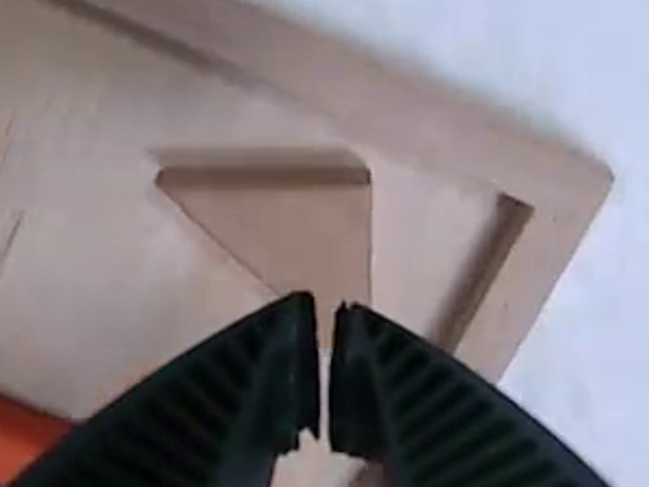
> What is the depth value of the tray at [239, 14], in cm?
15.8
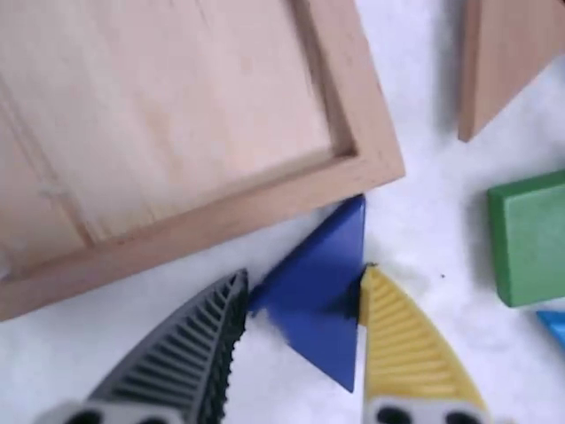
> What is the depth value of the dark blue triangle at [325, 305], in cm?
12.2
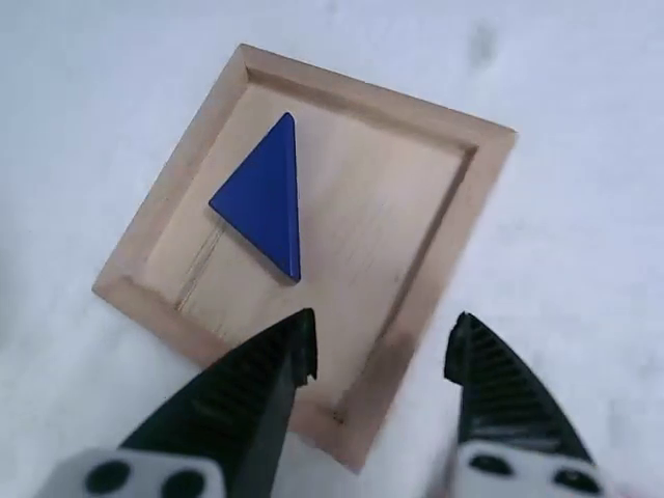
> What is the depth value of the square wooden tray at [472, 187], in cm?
17.2
